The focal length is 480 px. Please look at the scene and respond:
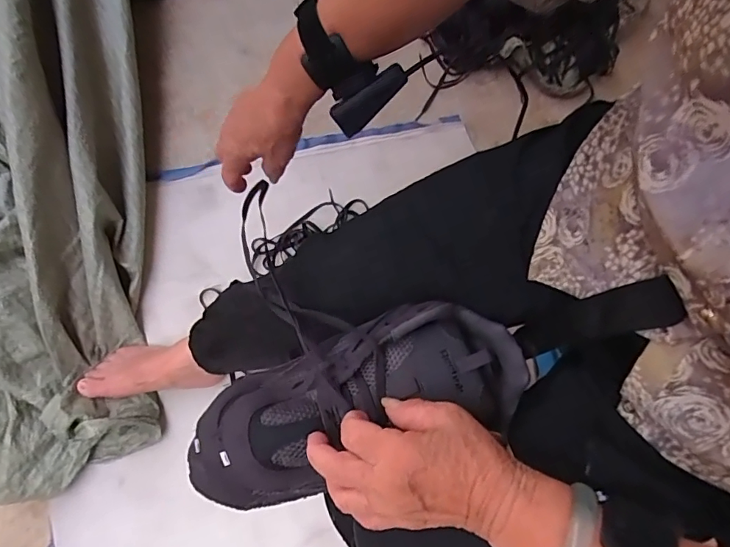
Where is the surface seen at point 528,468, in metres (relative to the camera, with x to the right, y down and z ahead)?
(0.099, 0.119, 0.291)

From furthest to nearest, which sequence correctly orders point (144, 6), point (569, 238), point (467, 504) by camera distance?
1. point (144, 6)
2. point (569, 238)
3. point (467, 504)

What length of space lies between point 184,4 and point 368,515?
0.974 m

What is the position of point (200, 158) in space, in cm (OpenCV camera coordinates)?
(-29.4, -20.6, 85.6)

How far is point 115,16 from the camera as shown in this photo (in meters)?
0.799

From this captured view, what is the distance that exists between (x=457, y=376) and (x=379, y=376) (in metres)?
0.060

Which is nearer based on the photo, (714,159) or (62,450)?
(714,159)

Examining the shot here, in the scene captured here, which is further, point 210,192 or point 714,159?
point 210,192

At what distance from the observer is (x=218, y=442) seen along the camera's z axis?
0.364m

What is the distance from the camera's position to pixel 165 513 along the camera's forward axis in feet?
2.290

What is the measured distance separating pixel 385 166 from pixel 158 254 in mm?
418

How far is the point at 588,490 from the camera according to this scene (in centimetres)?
28.9

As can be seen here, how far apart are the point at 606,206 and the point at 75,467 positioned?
773 mm

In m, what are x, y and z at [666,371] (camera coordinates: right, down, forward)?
(0.194, 0.063, 0.308)

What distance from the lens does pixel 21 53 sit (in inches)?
26.16

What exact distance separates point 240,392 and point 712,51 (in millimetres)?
368

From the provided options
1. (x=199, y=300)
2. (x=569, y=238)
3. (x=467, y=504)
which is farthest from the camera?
(x=199, y=300)

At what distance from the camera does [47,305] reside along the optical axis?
2.207 feet

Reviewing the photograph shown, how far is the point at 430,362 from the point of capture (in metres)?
0.369

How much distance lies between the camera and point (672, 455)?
34.4 cm

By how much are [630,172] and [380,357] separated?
0.719ft

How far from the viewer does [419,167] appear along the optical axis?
850 mm

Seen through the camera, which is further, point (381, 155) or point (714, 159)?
point (381, 155)
